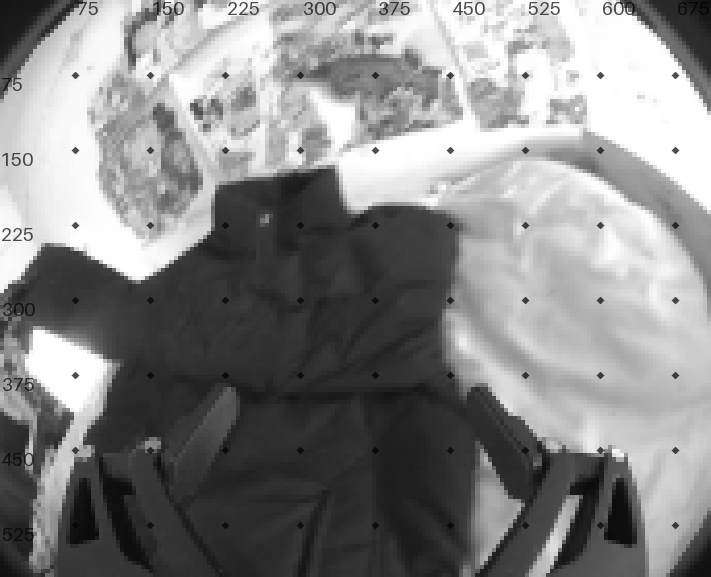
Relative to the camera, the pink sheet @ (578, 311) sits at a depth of 0.17 meters.
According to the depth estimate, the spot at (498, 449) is 0.08 meters from the camera.
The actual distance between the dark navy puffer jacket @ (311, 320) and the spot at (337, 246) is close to 0.10 meters.
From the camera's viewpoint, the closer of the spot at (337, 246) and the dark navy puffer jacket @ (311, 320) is the dark navy puffer jacket @ (311, 320).
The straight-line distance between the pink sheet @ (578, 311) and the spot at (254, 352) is 0.31 meters.
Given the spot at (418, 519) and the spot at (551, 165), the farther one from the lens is the spot at (551, 165).
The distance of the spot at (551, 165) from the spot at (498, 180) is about 0.09 meters.
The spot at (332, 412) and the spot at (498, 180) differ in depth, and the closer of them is the spot at (332, 412).
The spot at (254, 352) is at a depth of 0.28 meters.
